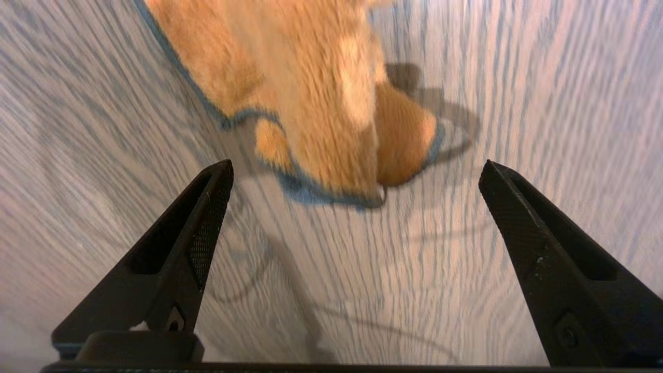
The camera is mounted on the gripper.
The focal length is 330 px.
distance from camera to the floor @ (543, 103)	0.164 metres
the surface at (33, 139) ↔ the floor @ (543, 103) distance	0.256 metres
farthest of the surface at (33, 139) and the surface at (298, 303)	The surface at (298, 303)
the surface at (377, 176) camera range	0.123 metres
